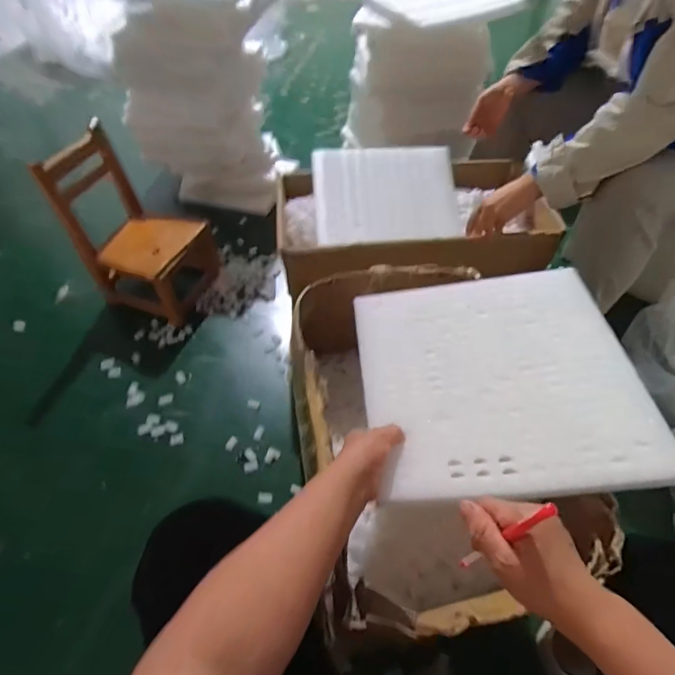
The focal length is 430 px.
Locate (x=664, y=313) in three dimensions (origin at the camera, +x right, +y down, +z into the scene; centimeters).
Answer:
(83.0, -6.0, 111.7)

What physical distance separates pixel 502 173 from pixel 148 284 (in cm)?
97.6

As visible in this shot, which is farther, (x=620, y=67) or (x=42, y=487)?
(x=620, y=67)

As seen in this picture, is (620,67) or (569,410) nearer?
(569,410)

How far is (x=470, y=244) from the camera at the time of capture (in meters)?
0.987

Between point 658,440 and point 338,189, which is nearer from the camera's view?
point 658,440

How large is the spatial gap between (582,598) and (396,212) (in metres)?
0.869

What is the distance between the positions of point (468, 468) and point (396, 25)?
1.136 m

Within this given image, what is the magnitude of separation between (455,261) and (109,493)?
88.8 centimetres

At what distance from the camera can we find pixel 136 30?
43.95 inches

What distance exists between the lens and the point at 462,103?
1.269 meters

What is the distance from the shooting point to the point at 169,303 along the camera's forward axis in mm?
1132

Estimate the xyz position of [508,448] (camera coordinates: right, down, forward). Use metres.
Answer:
(0.203, 0.133, 0.519)

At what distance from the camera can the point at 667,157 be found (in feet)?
2.605

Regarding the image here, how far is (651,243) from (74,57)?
2.527 metres

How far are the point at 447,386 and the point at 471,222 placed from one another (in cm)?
51.4

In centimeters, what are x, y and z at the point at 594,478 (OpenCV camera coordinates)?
(28.7, 15.8, 48.9)

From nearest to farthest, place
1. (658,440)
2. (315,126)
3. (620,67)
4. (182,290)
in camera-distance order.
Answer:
1. (658,440)
2. (620,67)
3. (182,290)
4. (315,126)

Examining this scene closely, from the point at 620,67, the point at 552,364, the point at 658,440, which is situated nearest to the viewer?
the point at 658,440

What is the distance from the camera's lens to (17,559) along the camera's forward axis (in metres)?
0.741

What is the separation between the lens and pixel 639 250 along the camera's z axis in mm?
843

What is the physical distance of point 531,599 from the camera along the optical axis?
334 millimetres

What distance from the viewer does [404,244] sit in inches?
37.36
